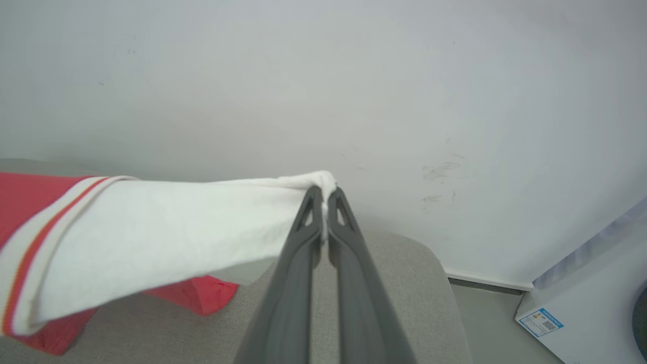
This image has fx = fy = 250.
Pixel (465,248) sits 0.749 m from the camera.
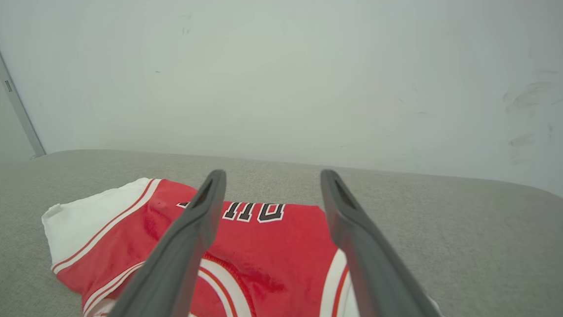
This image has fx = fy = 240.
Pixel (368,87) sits 0.529 m from the camera.
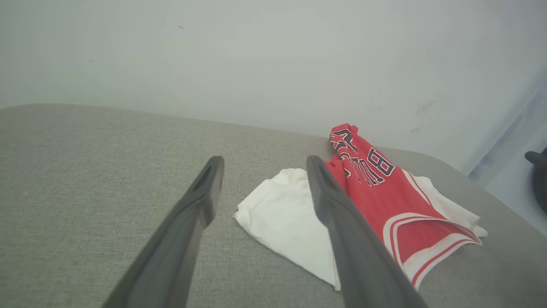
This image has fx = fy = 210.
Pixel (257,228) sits 0.229 m from the camera.
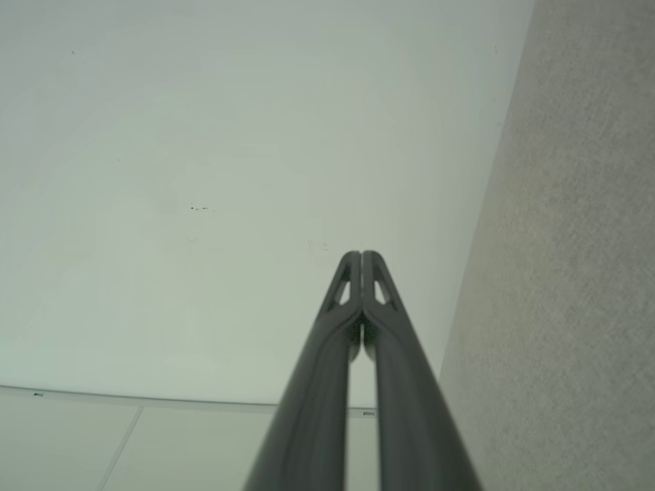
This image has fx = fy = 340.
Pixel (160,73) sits 0.537 m from the camera.
